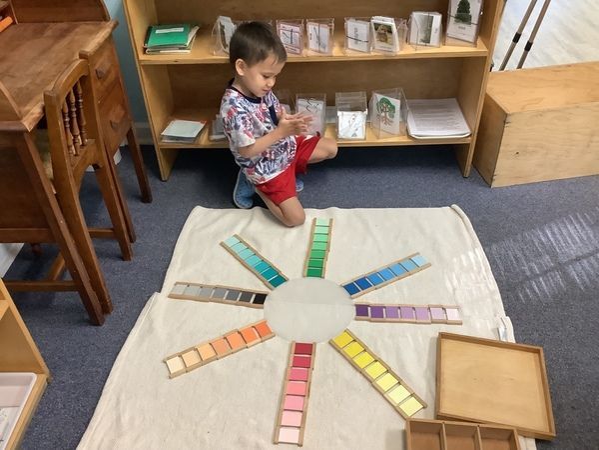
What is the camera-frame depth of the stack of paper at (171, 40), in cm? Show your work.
Edge pixels: (145, 39), (195, 37)
Actual size across the view ≈ 18.8 cm
Size in pixels = sqrt((195 - 145)^2 + (39 - 37)^2) = 50 px
Focal length ≈ 540 px
Depth = focal length * actual size / size in pixels = 540 * 18.8 / 50 = 203.0 cm
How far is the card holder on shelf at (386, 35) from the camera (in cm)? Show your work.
Edge pixels: (387, 16), (387, 54)
Actual size across the view ≈ 13.5 cm
Size in pixels = 54 - 16 = 38 px
Depth = focal length * actual size / size in pixels = 540 * 13.5 / 38 = 191.8 cm
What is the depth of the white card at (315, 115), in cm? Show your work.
Edge pixels: (310, 96), (310, 135)
Actual size across the view ≈ 15.8 cm
Size in pixels = 135 - 96 = 39 px
Depth = focal length * actual size / size in pixels = 540 * 15.8 / 39 = 218.8 cm
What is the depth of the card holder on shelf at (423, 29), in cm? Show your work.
Edge pixels: (426, 11), (426, 46)
Actual size across the view ≈ 12.9 cm
Size in pixels = 46 - 11 = 35 px
Depth = focal length * actual size / size in pixels = 540 * 12.9 / 35 = 199.0 cm
